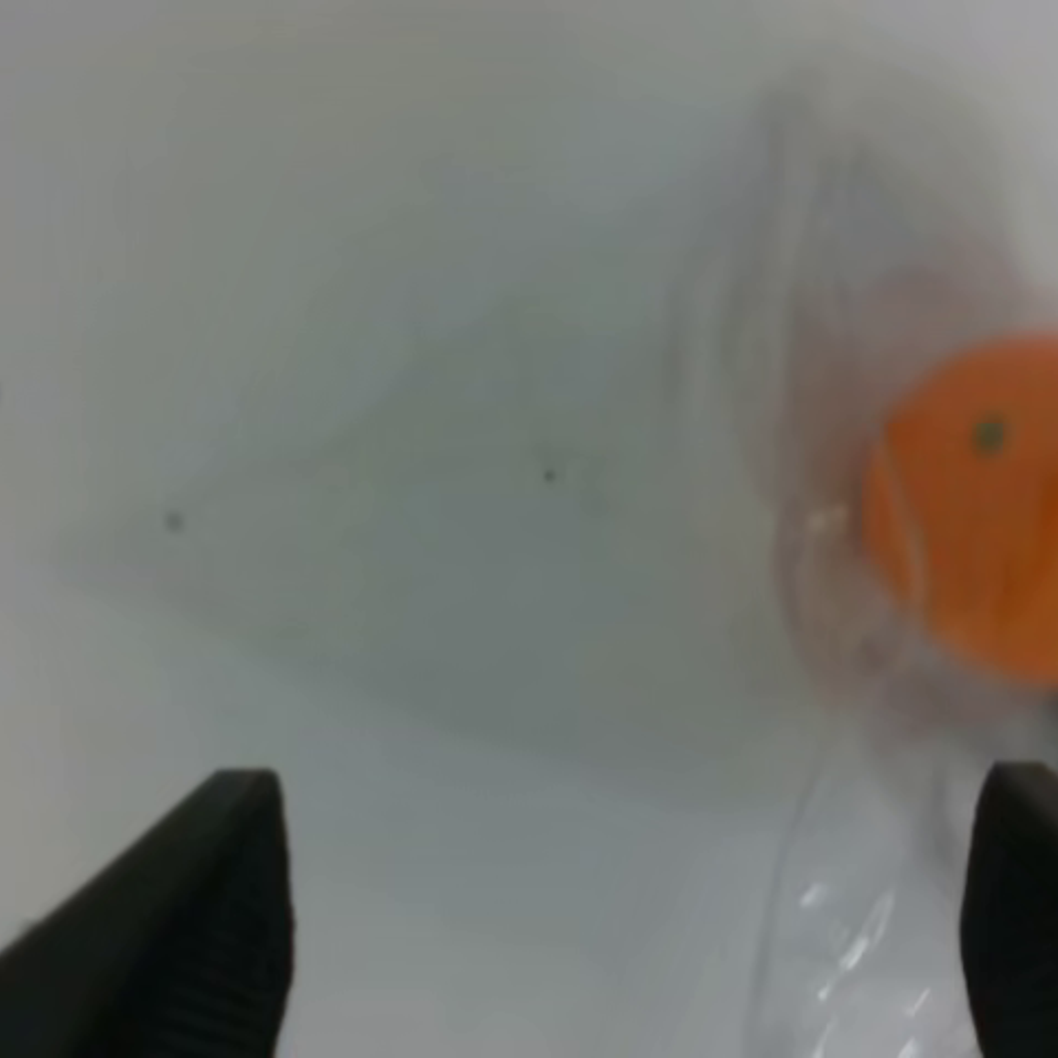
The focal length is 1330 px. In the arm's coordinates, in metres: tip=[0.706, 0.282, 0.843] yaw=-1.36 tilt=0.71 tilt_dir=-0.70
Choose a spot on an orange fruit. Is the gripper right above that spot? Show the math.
Orange fruit: at (1041, 508)
Going straight down, the gripper lands at: (321, 765)
Error right in the image ≈ 0.116 m
Error up in the image ≈ 0.035 m
Image right, in the arm's axes = (cos(yaw), sin(yaw)) = (cos(-1.36), sin(-1.36)) = (0.209, -0.978)
Image up, in the arm's axes = (-sin(yaw), cos(yaw)) = (0.978, 0.209)
Move = error right × image right + error up × image up = 0.116 × (0.209, -0.978) + 0.035 × (0.978, 0.209) = (0.058, -0.106) m
Target = tip + move = (0.706, 0.282) + (0.058, -0.106) = (0.764, 0.176) m
Length of the move = √(0.058² + (-0.106)²) = 0.121 m
Lined up (within 0.02 m)? 0.121 ≥ 0.02, so no
